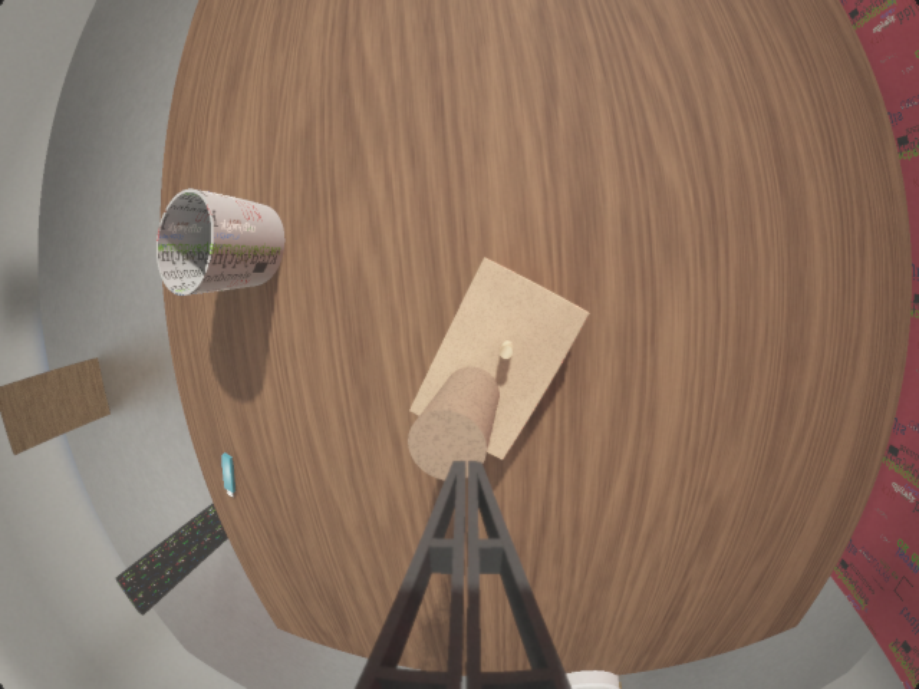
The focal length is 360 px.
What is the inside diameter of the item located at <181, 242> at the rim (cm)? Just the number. 5.8
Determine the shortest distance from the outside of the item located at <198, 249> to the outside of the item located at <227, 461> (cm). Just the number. 15.5
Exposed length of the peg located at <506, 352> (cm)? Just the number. 1.2
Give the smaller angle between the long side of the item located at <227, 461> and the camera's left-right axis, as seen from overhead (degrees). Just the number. 75
